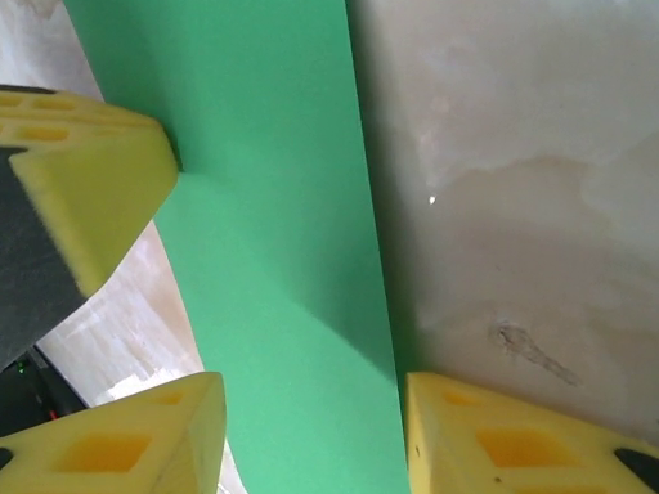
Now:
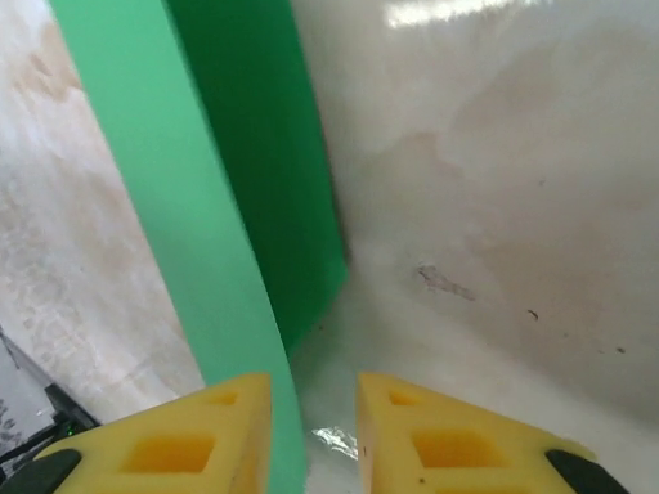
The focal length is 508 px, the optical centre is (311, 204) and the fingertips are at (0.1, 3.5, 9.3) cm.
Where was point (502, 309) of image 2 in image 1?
[616, 407]
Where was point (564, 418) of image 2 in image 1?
out of view
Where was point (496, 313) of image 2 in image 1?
[603, 409]
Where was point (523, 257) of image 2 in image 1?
out of view
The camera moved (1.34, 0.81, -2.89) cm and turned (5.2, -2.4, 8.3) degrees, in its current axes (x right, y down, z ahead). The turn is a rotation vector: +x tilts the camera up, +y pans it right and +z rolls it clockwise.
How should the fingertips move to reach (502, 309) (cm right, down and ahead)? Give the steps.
Match in image 1: (616, 407)
Lens distortion: small
Without the rotation = (616, 407) rotated by (-5.2, 2.4, -8.3) degrees = (690, 417)
Shift in x = 690 - 502 = 188 px
Pixels from centre = 690 - 311 = 379 px
Depth = (focal length · move right - pixels from centre · move ahead) / shift = (508 · 1.34 - 379 · (-2.89)) / 188 = (680.72 - (-1095.31)) / 188 = 1776.03 / 188 = 9.4 cm
Right of the camera = (x - centre x) · depth / focal length = (502 - 311) · 9.4 / 508 = 3.5 cm
Down from the camera = (y - centre y) · depth / focal length = (309 - 204) · 9.4 / 508 = 1.9 cm
Offset = (right, down, depth) - fingertips = (3.5, 1.9, 9.4) - (0.1, 3.5, 9.3) = (3.4, -1.6, 0.1) cm
Between the fingers? maybe
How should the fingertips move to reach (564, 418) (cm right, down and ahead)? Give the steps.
Match in image 1: out of view, so can't triangulate
Depth by eye ≈ 9.4 cm
Right of the camera = (x - centre x) · depth / focal length = (564 - 311) · 9.4 / 508 = 4.7 cm
Down from the camera = (y - centre y) · depth / focal length = (418 - 204) · 9.4 / 508 = 4.0 cm
Offset = (right, down, depth) - fingertips = (4.7, 4.0, 9.4) - (0.1, 3.5, 9.3) = (4.6, 0.5, 0.1) cm
Between the fingers? maybe
